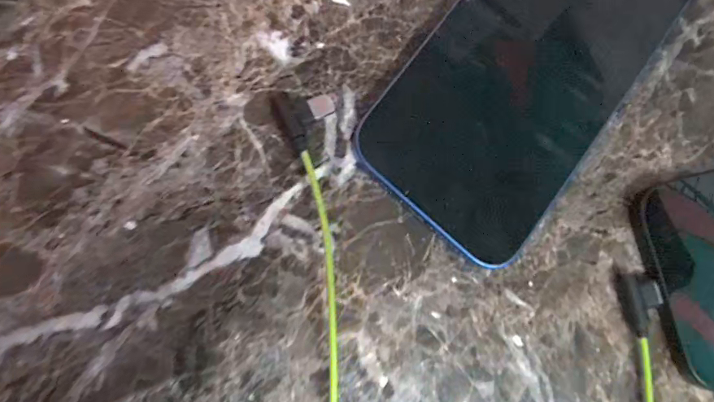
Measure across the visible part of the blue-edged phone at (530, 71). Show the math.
Real span ≈ 7.0 cm
Opposite edges: (451, 9), (602, 128)
Span in the image = √((602 − 451)² + (128 − 9)²) = 192 px
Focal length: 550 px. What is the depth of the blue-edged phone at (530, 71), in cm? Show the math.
Depth = focal length × real span ÷ span in the image = 550 × 7.0 ÷ 192 = 20.1 cm
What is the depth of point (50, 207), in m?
0.185
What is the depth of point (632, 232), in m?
0.207
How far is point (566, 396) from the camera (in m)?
0.191
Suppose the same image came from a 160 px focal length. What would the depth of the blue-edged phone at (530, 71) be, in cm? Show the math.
Depth = focal length × real span ÷ span in the image = 160 × 7.0 ÷ 192 = 5.8 cm
